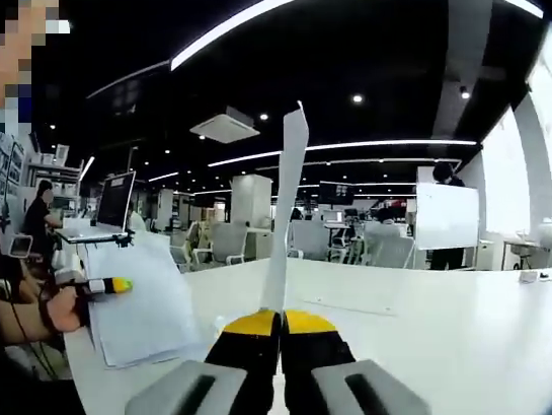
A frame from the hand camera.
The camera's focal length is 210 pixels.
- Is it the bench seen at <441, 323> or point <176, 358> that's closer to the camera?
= point <176, 358>
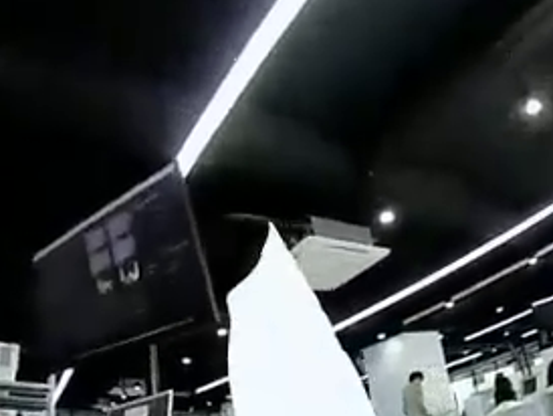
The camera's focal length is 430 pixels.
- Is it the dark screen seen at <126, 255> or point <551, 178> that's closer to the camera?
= dark screen seen at <126, 255>
